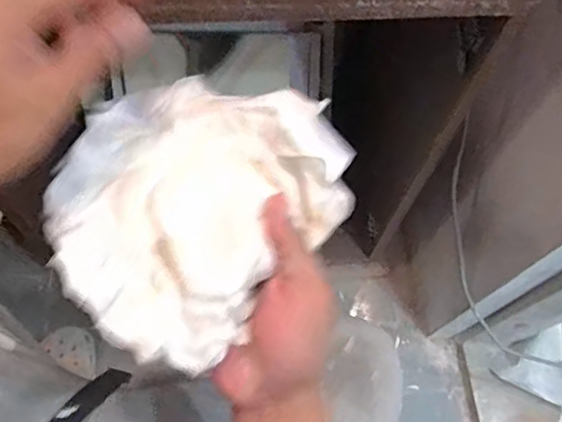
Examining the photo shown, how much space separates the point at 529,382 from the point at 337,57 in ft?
2.110

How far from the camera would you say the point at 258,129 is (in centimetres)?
35.4

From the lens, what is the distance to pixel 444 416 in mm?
969

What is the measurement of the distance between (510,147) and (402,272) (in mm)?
410

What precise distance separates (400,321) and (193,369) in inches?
30.40

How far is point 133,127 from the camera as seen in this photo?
352 mm

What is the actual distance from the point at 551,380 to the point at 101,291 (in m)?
0.875

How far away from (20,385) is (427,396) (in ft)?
2.369

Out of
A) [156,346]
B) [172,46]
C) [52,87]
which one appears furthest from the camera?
[172,46]

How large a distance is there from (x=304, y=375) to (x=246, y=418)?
0.046 m

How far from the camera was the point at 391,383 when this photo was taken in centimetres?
51.7

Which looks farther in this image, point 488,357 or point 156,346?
point 488,357

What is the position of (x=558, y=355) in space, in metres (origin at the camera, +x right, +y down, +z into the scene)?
(0.488, 0.254, 0.971)

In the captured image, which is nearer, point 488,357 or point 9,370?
point 9,370

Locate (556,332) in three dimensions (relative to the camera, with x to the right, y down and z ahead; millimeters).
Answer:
(496, 218, 991)

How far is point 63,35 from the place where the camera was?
0.896 feet

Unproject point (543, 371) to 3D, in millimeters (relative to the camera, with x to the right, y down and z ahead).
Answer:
(449, 275, 943)

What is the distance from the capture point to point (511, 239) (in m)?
0.690

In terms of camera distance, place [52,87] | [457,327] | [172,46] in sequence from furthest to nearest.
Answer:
[457,327] > [172,46] > [52,87]

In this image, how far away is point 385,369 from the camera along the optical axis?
0.516 metres

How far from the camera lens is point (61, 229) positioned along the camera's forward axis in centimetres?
31.6

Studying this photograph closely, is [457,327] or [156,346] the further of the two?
[457,327]

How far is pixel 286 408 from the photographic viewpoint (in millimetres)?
342
